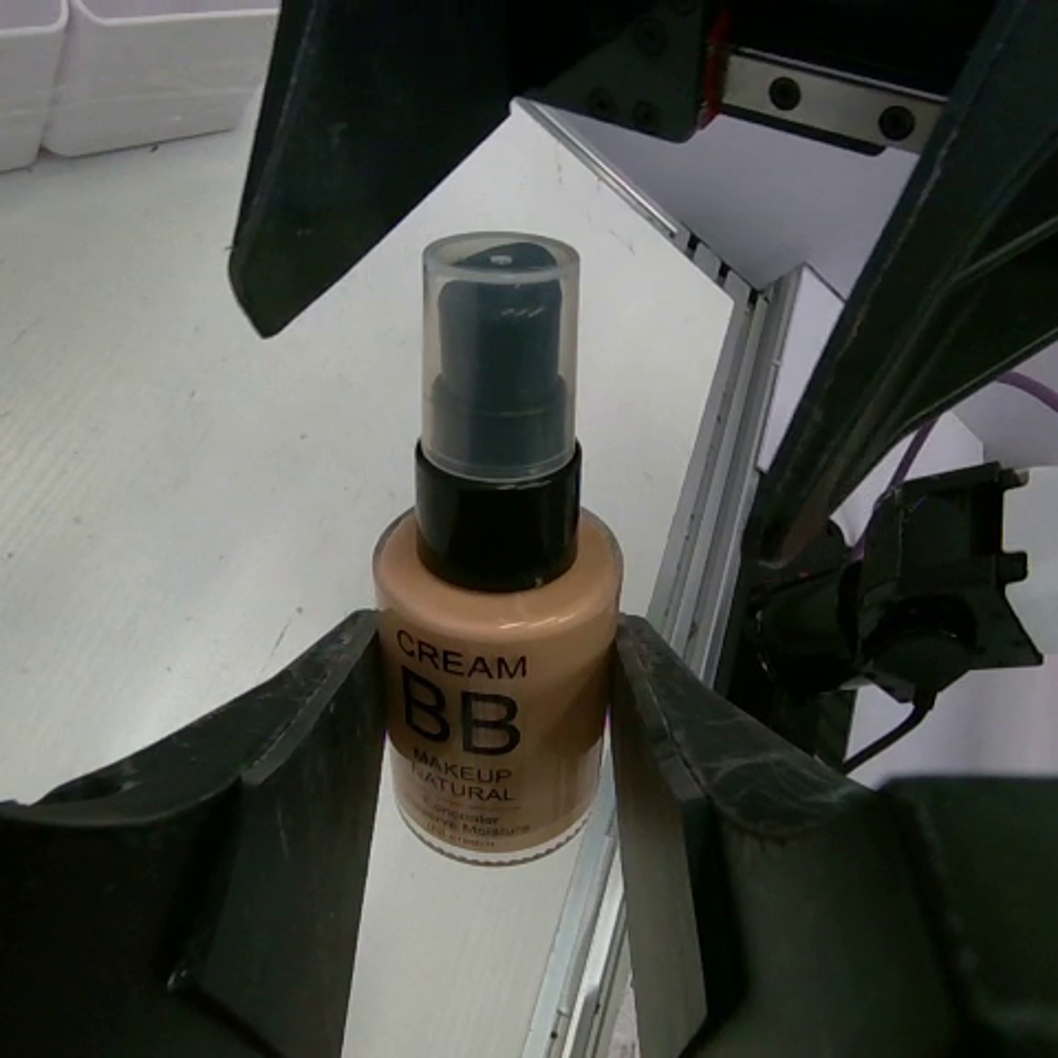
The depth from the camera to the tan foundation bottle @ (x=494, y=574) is 4.6 inches.
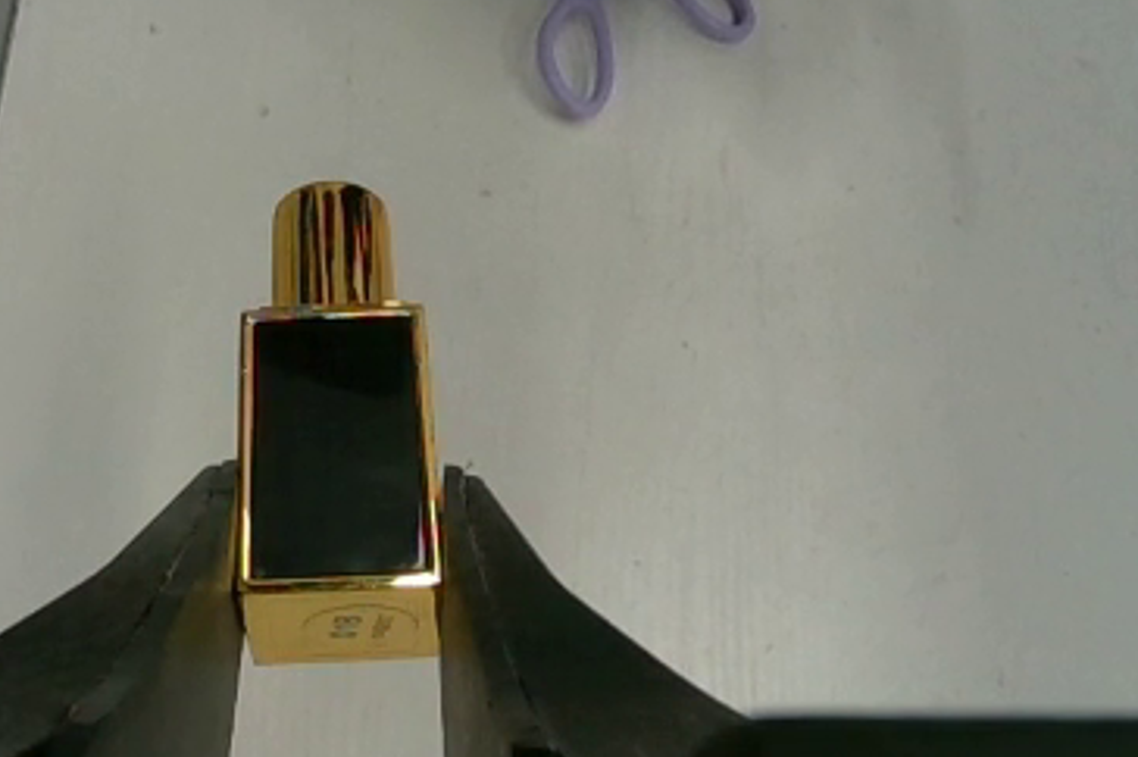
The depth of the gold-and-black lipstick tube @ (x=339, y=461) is 5.4 inches.
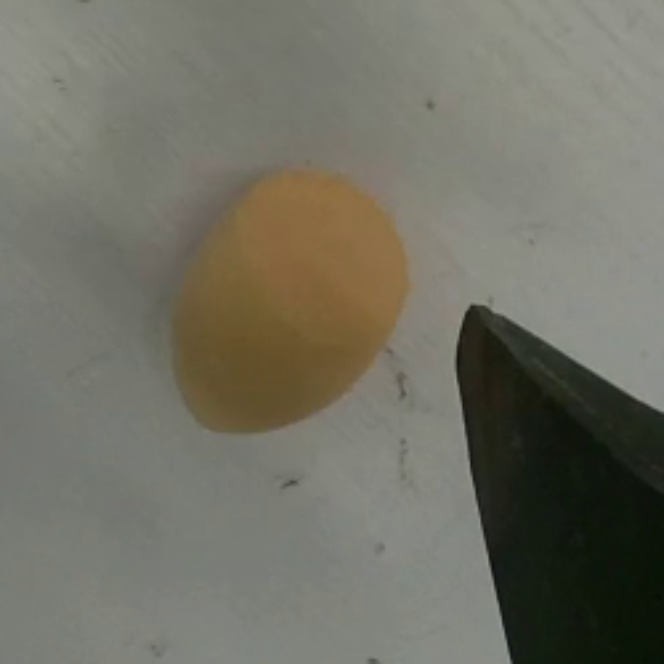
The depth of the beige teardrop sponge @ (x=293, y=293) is 7.5 inches.
